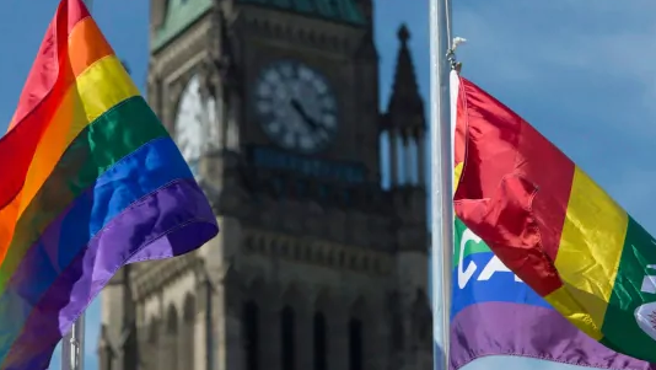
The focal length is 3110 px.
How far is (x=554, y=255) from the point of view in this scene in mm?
27620

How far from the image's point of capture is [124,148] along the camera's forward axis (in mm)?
28322

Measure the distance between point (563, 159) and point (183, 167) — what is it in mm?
3449

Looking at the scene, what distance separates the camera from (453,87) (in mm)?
28529

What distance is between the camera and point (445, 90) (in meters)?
28.3

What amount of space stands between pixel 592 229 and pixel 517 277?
83 centimetres

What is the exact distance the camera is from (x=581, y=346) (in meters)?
27.5

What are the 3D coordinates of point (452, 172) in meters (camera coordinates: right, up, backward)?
(1.13, 0.11, -28.11)

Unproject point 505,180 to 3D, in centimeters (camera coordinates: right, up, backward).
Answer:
(160, 4, -2799)

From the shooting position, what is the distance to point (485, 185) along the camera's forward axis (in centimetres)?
2800

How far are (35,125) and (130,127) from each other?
90cm

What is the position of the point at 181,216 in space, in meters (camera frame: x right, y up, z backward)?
(-1.31, -0.29, -27.86)

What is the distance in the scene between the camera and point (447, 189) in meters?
28.0

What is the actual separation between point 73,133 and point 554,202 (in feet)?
14.6

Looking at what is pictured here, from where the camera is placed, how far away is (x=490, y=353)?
27451 mm

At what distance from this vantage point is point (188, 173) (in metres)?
28.2

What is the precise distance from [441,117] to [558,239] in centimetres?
155

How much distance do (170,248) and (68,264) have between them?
0.99 metres
